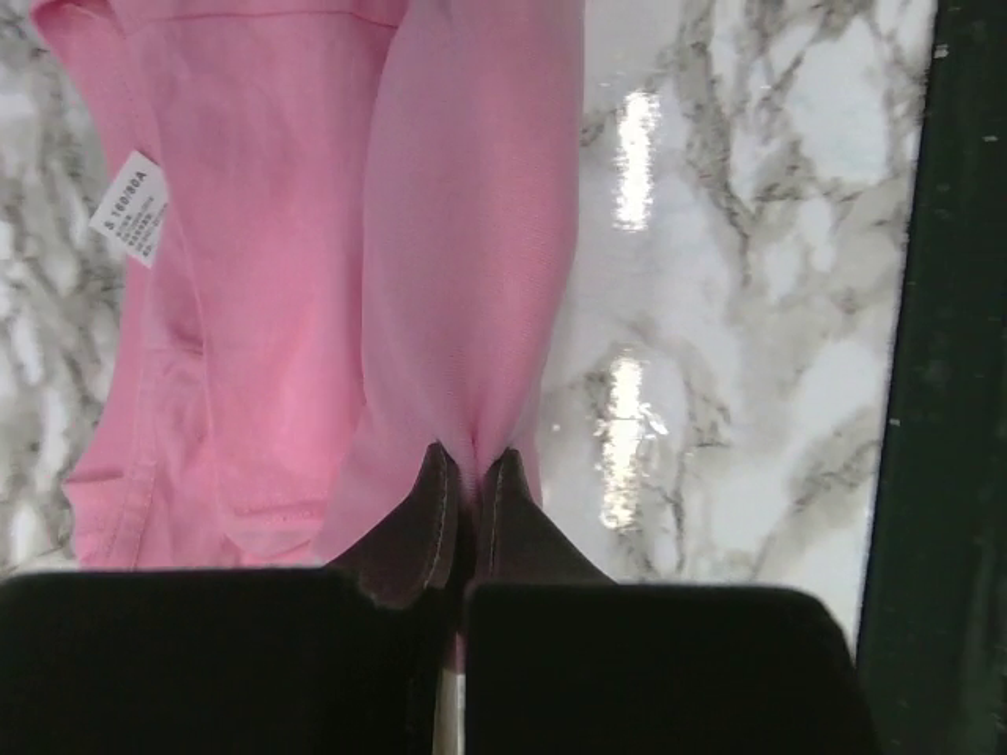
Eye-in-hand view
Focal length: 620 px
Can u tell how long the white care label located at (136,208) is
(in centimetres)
3.1 centimetres.
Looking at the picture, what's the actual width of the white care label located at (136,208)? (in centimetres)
Around 2.2 centimetres, I'd say.
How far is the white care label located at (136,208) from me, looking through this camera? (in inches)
Depth: 8.2 inches.
